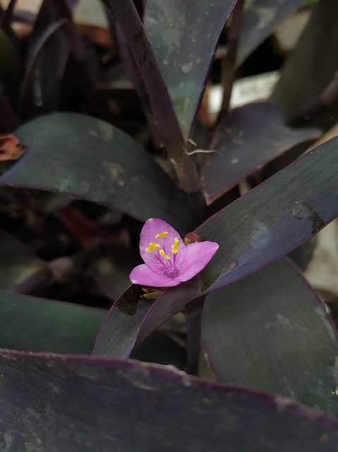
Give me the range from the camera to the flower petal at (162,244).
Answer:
21.4 cm
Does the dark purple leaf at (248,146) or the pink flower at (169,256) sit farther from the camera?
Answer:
the dark purple leaf
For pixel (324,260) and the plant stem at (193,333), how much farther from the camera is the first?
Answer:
13.6 cm
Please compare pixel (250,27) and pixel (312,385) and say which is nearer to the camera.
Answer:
pixel (312,385)
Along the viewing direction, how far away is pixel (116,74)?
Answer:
34.4 cm
